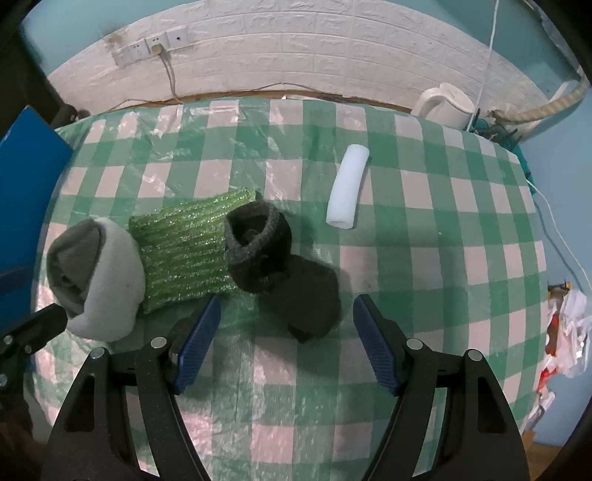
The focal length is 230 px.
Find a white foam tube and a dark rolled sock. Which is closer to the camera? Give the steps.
White foam tube: at (348, 192), depth ≈ 16.4 cm
Dark rolled sock: at (281, 270), depth ≈ 12.9 cm
Comparison: 12.9 < 16.4
Answer: dark rolled sock
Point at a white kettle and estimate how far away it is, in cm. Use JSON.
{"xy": [444, 102], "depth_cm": 39.8}
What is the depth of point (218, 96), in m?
0.688
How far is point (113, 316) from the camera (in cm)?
10.8
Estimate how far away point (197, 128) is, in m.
0.184
